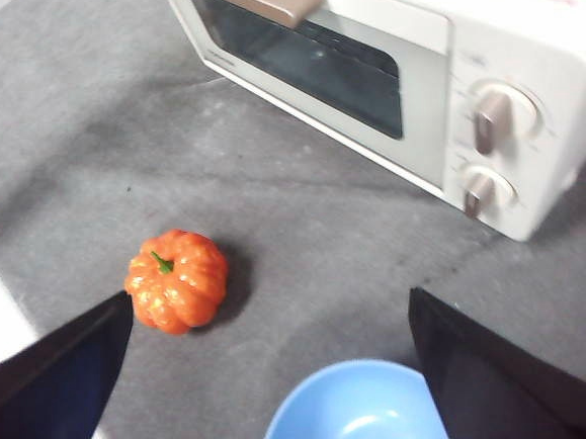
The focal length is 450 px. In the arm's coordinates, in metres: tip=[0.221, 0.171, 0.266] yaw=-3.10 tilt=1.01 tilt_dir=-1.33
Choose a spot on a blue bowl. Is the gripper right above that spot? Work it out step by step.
Blue bowl: at (364, 399)
Going straight down, the gripper lands at: (369, 429)
Error right in the image ≈ 0.000 m
Error up in the image ≈ 0.017 m
Image right, in the arm's axes = (cos(yaw), sin(yaw)) = (cos(-3.10), sin(-3.10)) = (-0.999, -0.042)
Image up, in the arm's axes = (-sin(yaw), cos(yaw)) = (0.042, -0.999)
Move = error right × image right + error up × image up = 0.000 × (-0.999, -0.042) + 0.017 × (0.042, -0.999) = (0.001, -0.017) m
Goal = tip + move = (0.221, 0.171) + (0.001, -0.017) = (0.222, 0.154) m
Length of the move = √(0.001² + (-0.017)²) = 0.017 m
Lined up (within 0.02 m)? 0.017 < 0.02, so yes
